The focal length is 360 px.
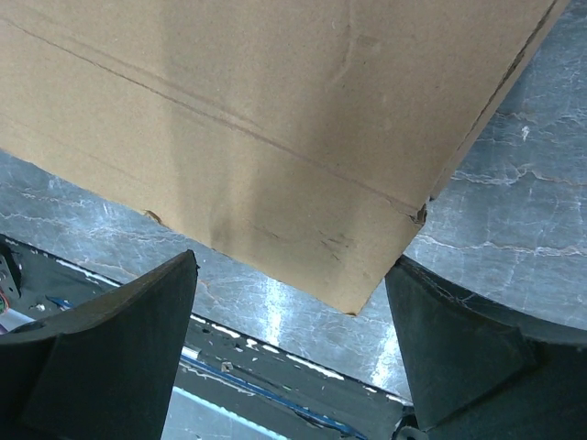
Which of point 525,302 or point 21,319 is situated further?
point 21,319

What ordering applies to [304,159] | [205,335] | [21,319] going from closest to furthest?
[304,159] → [205,335] → [21,319]

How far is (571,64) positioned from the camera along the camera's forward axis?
5.55 inches

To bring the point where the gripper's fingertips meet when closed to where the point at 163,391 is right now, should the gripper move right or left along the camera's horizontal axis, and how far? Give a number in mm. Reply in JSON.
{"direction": "left", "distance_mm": 39}

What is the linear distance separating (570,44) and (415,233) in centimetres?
10.1

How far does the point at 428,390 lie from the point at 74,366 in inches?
3.55

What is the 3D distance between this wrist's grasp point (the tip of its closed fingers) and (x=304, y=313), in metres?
0.12

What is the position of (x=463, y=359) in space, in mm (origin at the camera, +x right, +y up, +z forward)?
(39, -32, 82)

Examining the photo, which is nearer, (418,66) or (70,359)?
(70,359)

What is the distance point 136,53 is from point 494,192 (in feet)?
0.55

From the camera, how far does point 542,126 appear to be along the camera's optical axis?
154 millimetres

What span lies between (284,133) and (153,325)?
0.235ft

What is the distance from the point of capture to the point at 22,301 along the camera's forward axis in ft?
1.32

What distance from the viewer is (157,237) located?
0.28 meters

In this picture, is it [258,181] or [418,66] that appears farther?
[258,181]

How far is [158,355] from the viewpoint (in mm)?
107

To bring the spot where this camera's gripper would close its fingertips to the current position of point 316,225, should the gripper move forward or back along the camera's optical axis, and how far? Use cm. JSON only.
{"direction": "back", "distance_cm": 1.8}

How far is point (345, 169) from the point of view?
116 millimetres

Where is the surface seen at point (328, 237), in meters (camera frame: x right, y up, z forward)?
(0.013, -0.006, 0.132)

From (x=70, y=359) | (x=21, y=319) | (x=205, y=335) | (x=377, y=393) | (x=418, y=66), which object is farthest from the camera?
(x=21, y=319)

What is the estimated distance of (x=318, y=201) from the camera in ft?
0.41

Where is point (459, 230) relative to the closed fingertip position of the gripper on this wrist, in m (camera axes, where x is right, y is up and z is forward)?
(0.090, 0.012, 0.039)

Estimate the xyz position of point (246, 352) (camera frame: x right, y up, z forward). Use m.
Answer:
(-0.040, -0.113, 0.306)

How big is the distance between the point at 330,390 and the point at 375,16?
0.27 meters

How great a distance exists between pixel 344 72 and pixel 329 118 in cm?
1.4

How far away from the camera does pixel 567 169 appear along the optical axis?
0.519 feet

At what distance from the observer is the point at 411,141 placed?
0.341 feet
